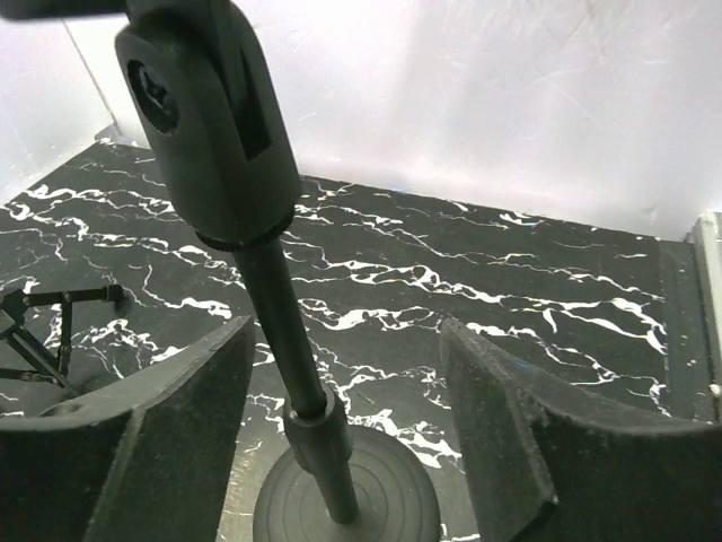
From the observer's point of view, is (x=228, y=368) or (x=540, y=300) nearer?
(x=228, y=368)

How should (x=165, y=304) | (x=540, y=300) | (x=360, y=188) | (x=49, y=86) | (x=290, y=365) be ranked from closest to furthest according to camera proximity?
(x=290, y=365), (x=540, y=300), (x=165, y=304), (x=360, y=188), (x=49, y=86)

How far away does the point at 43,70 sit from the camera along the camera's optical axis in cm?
54.7

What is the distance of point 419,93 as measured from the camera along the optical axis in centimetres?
43.2

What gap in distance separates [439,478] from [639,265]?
0.259 meters

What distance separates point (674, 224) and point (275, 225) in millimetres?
475

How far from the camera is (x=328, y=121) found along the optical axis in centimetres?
49.0

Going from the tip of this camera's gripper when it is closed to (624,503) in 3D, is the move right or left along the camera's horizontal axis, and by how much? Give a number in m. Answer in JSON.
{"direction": "right", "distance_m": 0.037}

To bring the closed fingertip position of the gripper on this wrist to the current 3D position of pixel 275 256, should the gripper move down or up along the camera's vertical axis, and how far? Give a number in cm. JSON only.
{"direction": "up", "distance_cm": 2.2}

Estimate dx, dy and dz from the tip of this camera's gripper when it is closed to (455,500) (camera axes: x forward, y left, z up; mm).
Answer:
(116, -64, -119)

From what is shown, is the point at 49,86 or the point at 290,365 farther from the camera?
the point at 49,86

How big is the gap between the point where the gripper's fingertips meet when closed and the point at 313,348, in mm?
207

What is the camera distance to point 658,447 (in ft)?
0.152

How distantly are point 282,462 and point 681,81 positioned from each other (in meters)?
0.415

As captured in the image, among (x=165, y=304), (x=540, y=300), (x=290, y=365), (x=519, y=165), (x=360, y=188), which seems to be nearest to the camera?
(x=290, y=365)

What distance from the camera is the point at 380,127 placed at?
47.0cm

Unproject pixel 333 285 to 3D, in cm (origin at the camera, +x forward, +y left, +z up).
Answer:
(39.5, 1.7, -0.9)

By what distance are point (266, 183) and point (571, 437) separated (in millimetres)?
64

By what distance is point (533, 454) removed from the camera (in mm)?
76

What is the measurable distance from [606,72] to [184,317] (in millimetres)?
410

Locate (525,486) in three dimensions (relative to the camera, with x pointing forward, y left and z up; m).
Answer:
(0.079, -0.031, -0.038)

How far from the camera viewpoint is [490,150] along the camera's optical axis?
1.440 ft

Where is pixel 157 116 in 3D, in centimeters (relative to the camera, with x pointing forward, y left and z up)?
(7.1, 3.2, 2.6)

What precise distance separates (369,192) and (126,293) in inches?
10.37

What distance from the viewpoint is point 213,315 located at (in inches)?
15.05

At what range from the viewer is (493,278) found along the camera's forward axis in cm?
38.5

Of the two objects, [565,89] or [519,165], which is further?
[519,165]
